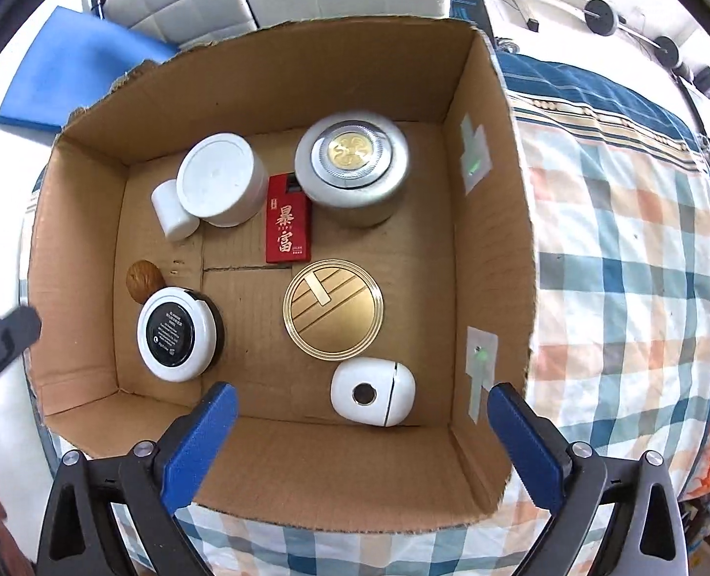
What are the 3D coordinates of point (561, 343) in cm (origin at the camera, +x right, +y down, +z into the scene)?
(16.2, 4.3, 19.3)

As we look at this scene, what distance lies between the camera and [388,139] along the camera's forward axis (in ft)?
0.514

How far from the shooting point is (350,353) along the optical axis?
0.179 meters

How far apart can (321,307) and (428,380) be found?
0.092 meters

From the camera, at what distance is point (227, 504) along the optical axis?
107 millimetres

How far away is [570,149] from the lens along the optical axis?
7.52 inches

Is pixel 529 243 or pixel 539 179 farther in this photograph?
pixel 539 179

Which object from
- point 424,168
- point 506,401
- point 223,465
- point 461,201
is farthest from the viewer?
point 424,168

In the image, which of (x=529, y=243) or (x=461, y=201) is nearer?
(x=529, y=243)

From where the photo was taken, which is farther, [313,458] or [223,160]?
[223,160]

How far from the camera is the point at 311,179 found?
161 mm

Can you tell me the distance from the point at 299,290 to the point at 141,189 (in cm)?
21.0

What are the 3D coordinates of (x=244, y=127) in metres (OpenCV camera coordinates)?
(-0.091, -0.133, 0.211)

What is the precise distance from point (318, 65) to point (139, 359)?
11.13 inches

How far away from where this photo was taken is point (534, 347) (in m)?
0.099

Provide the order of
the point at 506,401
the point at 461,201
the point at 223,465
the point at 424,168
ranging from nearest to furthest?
the point at 506,401 < the point at 223,465 < the point at 461,201 < the point at 424,168

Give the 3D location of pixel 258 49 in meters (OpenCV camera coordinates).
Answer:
(-0.057, -0.141, 0.129)

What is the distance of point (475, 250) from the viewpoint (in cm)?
16.2

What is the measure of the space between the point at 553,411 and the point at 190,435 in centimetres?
24.8

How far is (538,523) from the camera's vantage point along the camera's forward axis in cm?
18.1

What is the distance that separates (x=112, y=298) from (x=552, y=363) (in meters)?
0.404

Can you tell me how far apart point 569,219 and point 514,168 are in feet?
0.448

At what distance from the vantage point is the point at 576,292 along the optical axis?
0.633 ft
